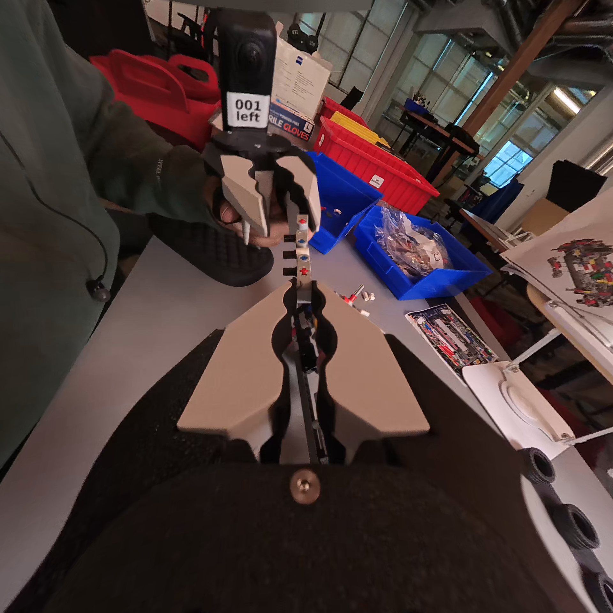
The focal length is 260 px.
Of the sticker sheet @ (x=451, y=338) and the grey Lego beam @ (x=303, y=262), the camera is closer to the grey Lego beam.
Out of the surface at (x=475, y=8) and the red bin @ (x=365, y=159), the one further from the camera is the surface at (x=475, y=8).
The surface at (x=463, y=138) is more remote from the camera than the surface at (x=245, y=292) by two hundred forty-one centimetres.
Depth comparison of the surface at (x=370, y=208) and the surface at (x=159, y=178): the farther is the surface at (x=370, y=208).
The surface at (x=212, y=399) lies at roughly seven centimetres from the camera.
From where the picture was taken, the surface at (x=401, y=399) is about seven centimetres away.
